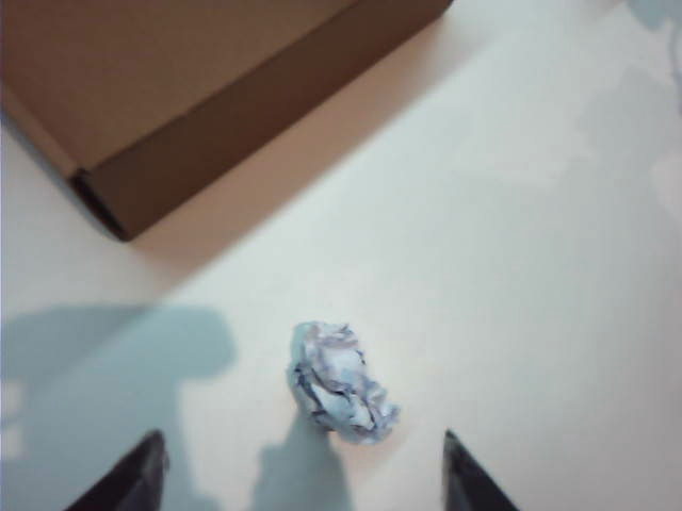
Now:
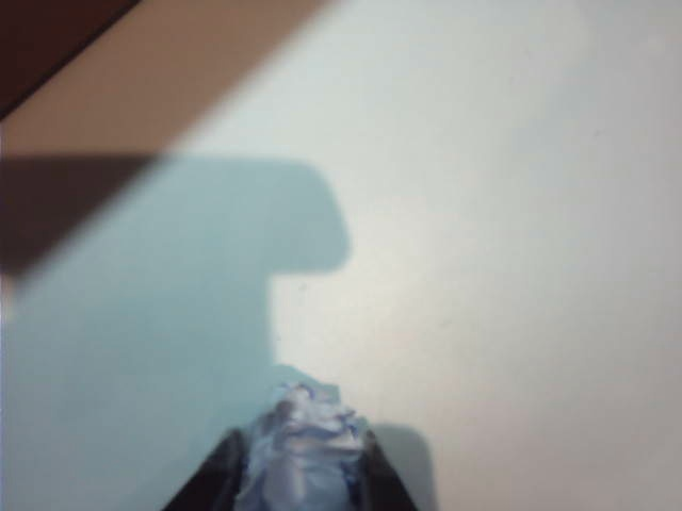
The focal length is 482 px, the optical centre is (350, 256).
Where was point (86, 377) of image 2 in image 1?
[229, 321]
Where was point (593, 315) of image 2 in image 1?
[486, 303]
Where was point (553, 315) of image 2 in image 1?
[466, 302]
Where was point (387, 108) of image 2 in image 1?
[380, 197]
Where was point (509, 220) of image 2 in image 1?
[442, 253]
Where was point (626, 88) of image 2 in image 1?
[496, 193]
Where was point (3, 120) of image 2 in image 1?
[196, 194]
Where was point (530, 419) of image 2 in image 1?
[456, 355]
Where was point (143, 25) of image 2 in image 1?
[265, 155]
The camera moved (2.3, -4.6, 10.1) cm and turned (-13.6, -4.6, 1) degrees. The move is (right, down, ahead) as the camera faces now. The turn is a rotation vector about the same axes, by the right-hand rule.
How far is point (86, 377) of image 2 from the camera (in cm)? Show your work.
In image 1: (229, 321)
Lens distortion: small
Corrected for the turn = (229, 321) rotated by (13.6, 4.6, -1) degrees = (270, 208)
Shift in x = 270 - 86 = 184 px
Pixels from centre = 270 - 350 = -80 px
Depth = (focal length * move right - pixels from centre * move ahead) / shift = (482 * 2.3 - (-80) * 10.1) / 184 = (1108.6 - (-808)) / 184 = 1916.6 / 184 = 10.4 cm
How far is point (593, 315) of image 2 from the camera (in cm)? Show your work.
In image 1: (486, 303)
Lens distortion: small
Corrected for the turn = (486, 303) rotated by (13.6, 4.6, -1) degrees = (530, 185)
Shift in y = 185 - 315 = -130 px
Pixels from centre = 185 - 256 = -71 px
Depth = (focal length * move down - pixels from centre * move ahead) / shift = (482 * (-4.6) - (-71) * 10.1) / (-130) = (-2217.2 - (-717.1)) / (-130) = -1500.1 / (-130) = 11.5 cm
